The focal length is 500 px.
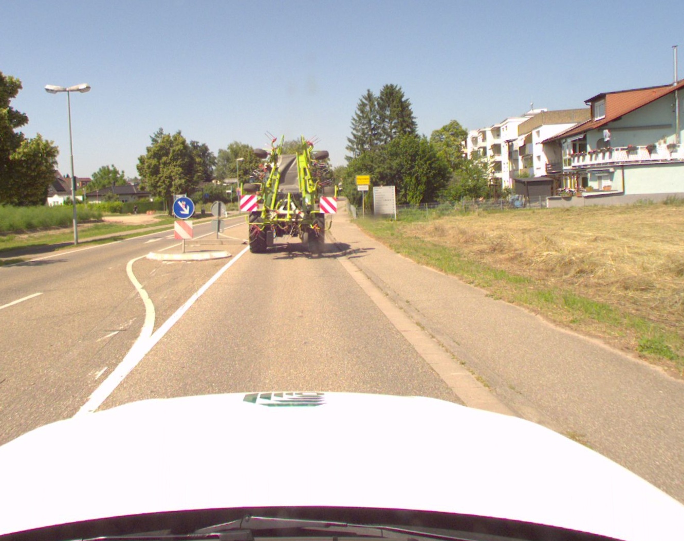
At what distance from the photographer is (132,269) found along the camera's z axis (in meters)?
11.5

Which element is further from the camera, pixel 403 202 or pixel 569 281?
pixel 403 202

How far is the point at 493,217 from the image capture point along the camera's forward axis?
32.6m

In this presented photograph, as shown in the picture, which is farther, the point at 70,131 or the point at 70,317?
the point at 70,131

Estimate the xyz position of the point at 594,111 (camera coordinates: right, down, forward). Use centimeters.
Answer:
(2082, -1337, 4374)

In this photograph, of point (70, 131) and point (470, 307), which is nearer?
point (470, 307)

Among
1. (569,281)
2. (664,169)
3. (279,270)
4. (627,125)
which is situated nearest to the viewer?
(569,281)

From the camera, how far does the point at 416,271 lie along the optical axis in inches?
425

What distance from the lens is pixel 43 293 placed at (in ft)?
27.6

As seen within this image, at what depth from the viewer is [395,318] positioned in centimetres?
699

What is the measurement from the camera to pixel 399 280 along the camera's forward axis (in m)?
9.73

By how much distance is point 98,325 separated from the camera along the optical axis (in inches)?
245

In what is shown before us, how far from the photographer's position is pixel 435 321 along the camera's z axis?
6.55 m

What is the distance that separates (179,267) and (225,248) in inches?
192

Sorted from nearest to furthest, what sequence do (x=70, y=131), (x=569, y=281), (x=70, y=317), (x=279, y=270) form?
(x=70, y=317) → (x=569, y=281) → (x=279, y=270) → (x=70, y=131)

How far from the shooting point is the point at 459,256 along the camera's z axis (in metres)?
13.0

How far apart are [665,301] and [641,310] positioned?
76cm

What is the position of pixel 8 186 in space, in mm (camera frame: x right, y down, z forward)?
(-13011, -3126, 17619)

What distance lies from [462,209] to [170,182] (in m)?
32.8

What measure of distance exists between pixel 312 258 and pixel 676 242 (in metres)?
12.1

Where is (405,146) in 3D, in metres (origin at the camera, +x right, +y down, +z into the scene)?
(4.65, -9.52, 38.77)

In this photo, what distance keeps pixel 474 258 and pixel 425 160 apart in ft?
90.3

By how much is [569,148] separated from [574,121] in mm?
9153
